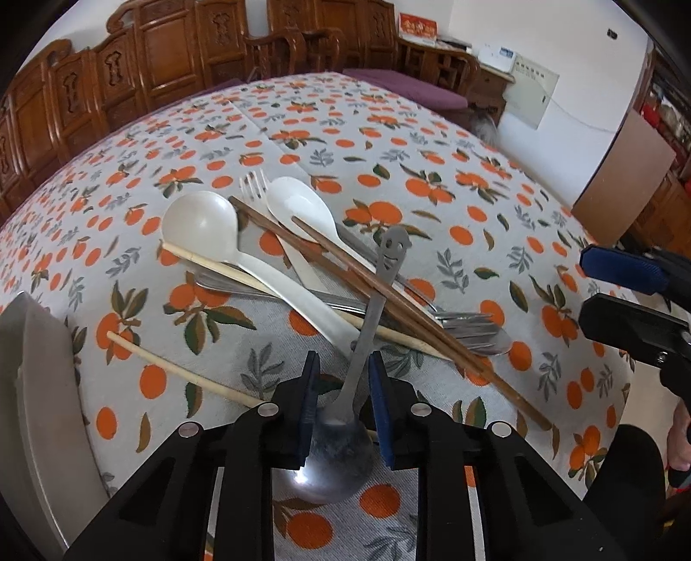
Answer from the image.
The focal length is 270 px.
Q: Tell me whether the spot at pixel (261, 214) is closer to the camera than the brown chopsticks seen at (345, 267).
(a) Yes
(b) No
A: b
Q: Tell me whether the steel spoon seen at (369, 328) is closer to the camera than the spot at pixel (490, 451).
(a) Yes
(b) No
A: b
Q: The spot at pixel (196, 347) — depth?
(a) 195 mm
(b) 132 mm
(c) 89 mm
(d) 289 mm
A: b
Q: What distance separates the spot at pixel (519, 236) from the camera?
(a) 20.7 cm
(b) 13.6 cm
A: a
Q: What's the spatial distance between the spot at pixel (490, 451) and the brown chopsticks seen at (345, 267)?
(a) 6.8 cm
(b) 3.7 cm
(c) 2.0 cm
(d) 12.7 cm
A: d
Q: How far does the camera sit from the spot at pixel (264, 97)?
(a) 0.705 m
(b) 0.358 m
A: b
